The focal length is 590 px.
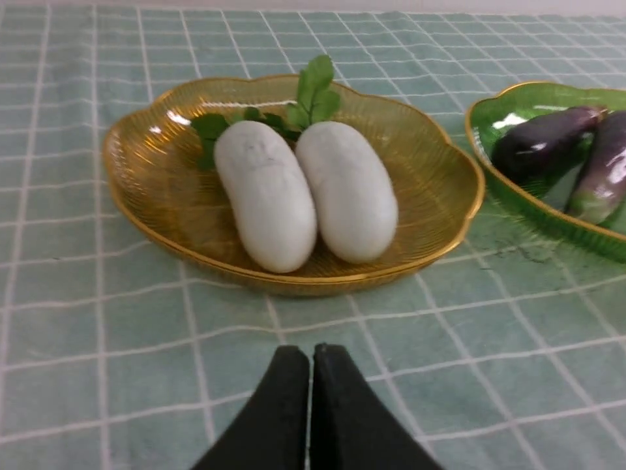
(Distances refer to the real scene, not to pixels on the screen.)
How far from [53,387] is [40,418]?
0.017m

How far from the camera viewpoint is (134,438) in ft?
0.866

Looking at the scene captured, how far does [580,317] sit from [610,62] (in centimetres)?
49.3

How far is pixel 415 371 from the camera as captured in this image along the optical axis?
0.309m

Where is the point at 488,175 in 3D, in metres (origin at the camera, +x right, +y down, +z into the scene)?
(0.122, -0.042, 0.415)

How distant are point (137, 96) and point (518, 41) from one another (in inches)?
18.87

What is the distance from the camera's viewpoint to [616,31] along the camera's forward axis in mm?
823

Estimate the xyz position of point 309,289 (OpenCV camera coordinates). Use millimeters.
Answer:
(-2, 29, 316)

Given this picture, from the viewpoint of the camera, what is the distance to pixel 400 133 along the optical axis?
46.7 centimetres

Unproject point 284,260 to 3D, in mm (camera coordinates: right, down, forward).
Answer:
(-16, 14, 328)

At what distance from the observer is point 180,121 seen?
437mm

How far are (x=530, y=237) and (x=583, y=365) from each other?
104 millimetres

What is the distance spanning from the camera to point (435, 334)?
0.331 metres

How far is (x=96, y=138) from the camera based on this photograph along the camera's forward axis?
457 mm

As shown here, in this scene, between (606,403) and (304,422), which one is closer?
(304,422)

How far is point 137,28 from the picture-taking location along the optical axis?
63.2 centimetres

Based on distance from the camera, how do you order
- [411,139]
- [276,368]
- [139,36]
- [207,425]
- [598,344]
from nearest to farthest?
[276,368], [207,425], [598,344], [411,139], [139,36]

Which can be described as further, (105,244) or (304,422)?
(105,244)

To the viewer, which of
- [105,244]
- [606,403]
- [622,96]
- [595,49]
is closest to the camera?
[606,403]

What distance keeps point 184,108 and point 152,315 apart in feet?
0.602

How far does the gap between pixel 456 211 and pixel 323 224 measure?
0.326 ft

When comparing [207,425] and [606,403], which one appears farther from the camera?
[606,403]

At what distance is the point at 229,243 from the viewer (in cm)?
37.3
